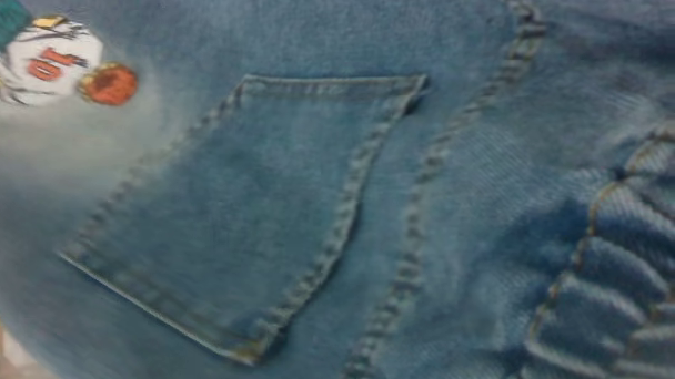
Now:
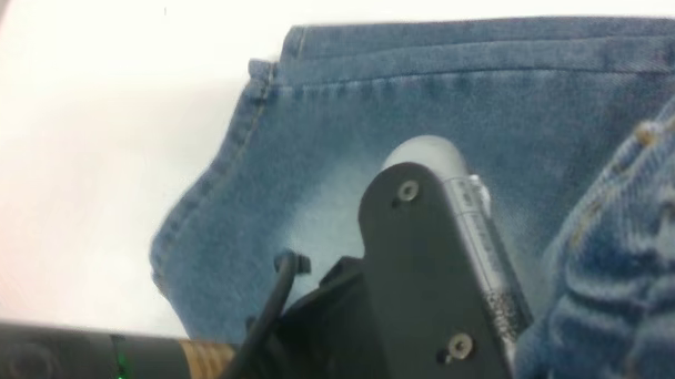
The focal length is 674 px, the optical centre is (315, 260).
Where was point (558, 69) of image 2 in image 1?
out of view
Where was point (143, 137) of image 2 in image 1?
out of view
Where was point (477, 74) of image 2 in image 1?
out of view
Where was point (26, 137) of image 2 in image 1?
out of view
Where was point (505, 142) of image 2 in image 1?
out of view
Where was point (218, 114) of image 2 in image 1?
out of view
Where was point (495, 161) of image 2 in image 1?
out of view
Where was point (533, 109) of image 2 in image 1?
out of view
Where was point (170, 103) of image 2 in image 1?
out of view
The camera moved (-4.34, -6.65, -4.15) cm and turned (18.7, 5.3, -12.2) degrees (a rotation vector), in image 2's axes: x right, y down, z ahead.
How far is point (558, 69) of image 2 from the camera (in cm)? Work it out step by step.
In image 1: out of view, so can't triangulate
Depth by eye ~ 26.2 cm
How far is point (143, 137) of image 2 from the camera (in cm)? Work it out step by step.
In image 1: out of view, so can't triangulate
Depth by eye ~ 51.9 cm
